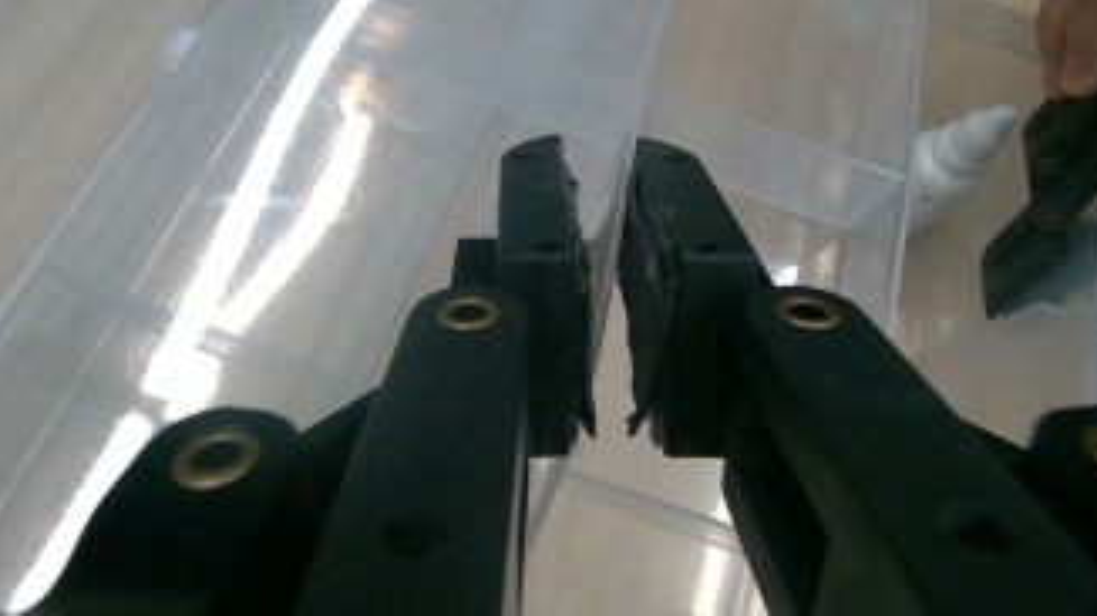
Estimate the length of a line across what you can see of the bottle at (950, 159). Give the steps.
True size ≈ 2.6 cm
Endpoints: (923, 132), (973, 182)
Apparent size = sqrt((973 - 923)^2 + (182 - 132)^2) = 71 px
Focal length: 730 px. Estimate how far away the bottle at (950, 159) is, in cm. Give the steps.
Depth = focal length * true size / apparent size = 730 * 2.6 / 71 = 26.7 cm
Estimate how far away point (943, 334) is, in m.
0.310
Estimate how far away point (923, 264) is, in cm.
32.4
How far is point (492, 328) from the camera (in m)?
0.074
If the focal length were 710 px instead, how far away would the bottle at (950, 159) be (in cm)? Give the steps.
Depth = focal length * true size / apparent size = 710 * 2.6 / 71 = 26.0 cm
